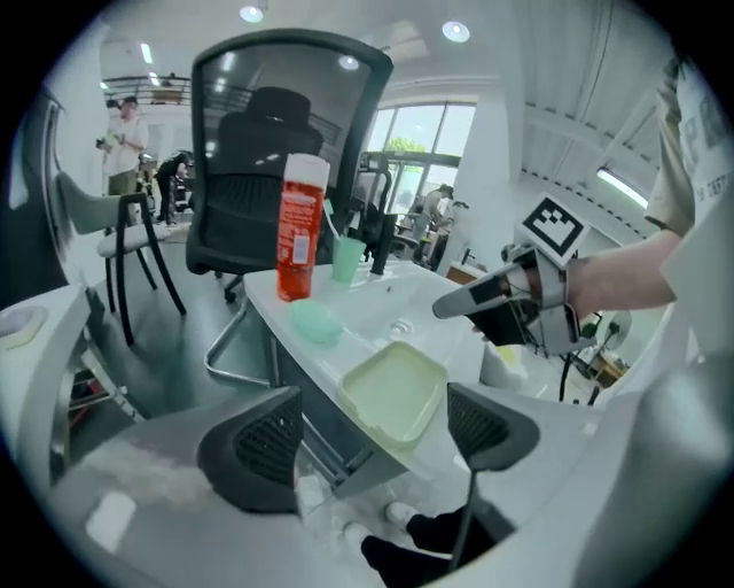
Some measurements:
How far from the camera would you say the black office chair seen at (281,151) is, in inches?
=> 11.5 inches
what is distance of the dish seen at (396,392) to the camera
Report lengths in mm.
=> 161 millimeters
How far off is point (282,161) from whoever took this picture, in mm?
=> 310 millimeters
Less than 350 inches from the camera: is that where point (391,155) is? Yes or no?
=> Yes
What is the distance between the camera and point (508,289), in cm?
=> 14.3 centimeters
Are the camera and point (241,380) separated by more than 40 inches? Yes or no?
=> No
